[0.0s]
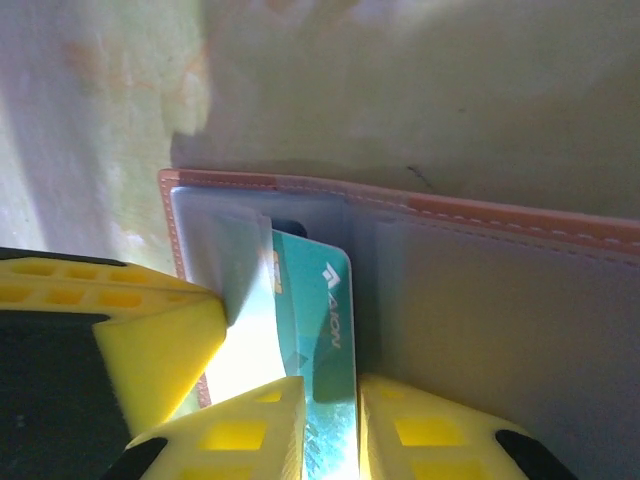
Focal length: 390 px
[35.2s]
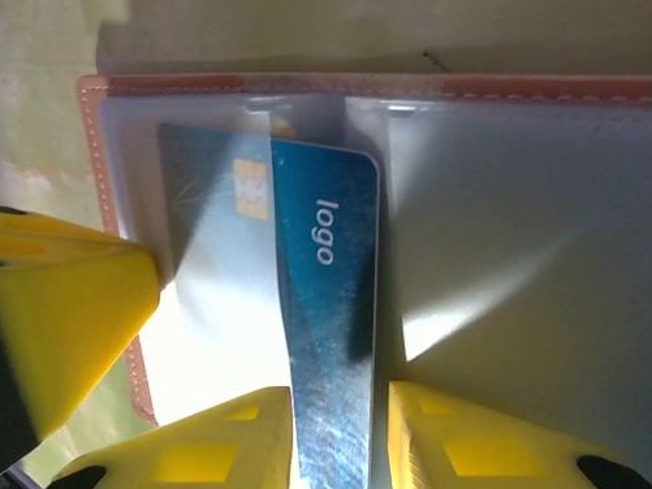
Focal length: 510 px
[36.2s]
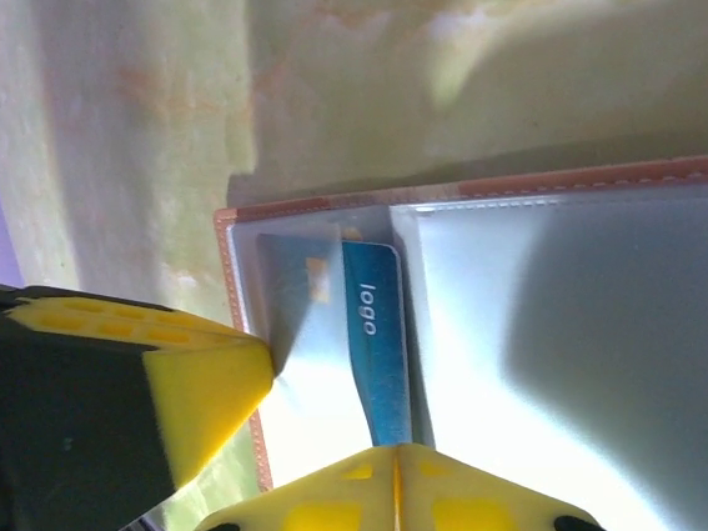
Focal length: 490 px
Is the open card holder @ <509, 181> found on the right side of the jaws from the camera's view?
yes
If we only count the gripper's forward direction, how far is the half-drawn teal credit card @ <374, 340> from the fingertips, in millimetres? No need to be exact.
around 23mm
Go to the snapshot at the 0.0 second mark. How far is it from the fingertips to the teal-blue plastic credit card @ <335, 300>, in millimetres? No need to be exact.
around 25mm
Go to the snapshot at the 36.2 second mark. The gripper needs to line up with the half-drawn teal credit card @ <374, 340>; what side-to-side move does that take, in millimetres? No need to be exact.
left 5mm
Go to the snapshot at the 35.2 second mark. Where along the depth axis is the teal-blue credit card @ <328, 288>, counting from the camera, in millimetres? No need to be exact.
around 92mm
